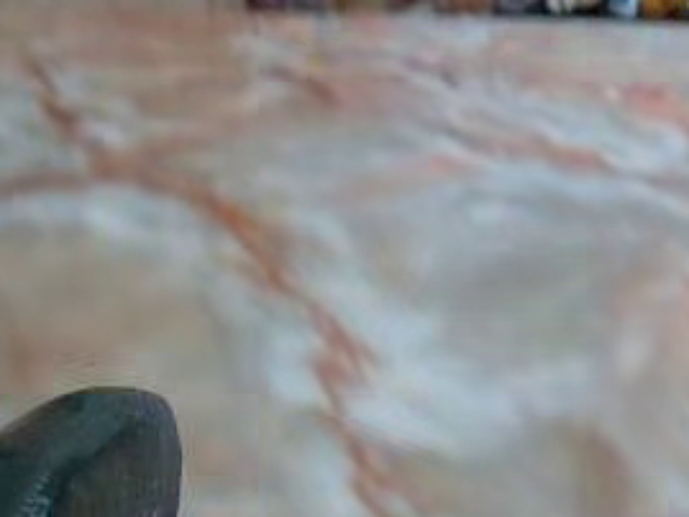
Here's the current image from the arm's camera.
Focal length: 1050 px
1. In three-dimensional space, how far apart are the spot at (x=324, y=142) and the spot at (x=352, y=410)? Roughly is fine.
Approximately 25 cm
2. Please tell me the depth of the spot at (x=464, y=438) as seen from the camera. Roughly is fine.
Approximately 30 cm
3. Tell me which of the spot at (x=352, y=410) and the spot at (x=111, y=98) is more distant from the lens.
The spot at (x=111, y=98)
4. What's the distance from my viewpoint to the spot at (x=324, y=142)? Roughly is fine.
Approximately 55 cm
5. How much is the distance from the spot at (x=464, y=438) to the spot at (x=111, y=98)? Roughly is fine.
Approximately 38 cm
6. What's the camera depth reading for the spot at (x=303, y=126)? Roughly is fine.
Approximately 57 cm
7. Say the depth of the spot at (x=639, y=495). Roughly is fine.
Approximately 28 cm
